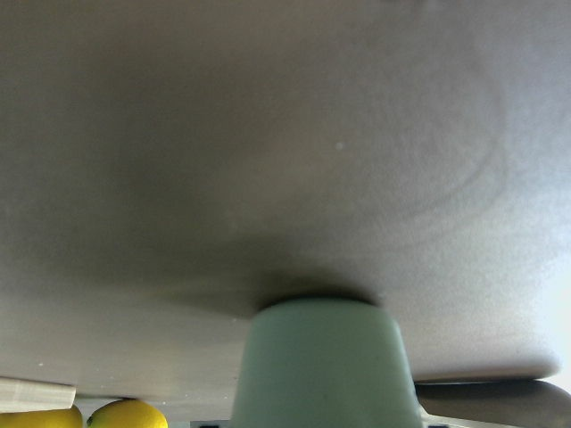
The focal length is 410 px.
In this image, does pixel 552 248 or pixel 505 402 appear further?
pixel 505 402

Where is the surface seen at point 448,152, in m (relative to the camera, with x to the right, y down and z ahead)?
(0.028, -0.011, 0.073)

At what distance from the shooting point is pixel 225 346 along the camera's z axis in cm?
21.1

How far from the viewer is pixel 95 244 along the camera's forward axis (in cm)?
10.4

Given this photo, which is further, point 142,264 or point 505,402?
point 505,402

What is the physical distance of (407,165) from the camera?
0.249ft

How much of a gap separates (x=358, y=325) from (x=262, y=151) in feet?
0.272

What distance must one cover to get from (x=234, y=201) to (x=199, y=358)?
0.181 metres

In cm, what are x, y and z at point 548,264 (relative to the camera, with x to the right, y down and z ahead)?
(7.6, 1.5, 12.0)

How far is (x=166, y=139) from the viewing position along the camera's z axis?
6.9 centimetres

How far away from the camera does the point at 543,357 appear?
0.254 metres

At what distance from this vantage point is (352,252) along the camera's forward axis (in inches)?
4.36

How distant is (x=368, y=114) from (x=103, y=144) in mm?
44

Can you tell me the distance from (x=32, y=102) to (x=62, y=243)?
0.052 m

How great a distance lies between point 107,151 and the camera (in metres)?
0.071

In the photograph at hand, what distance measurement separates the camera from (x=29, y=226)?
9.5cm

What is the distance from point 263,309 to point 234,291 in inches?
0.91

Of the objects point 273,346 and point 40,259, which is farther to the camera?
point 273,346

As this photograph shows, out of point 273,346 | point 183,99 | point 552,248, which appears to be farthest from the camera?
point 273,346

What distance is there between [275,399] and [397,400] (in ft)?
0.123

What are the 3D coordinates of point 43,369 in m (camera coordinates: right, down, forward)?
(-0.157, 0.102, 0.266)

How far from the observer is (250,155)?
0.073 metres

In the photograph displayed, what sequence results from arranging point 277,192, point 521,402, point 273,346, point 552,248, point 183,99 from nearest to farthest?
point 183,99 < point 277,192 < point 552,248 < point 273,346 < point 521,402
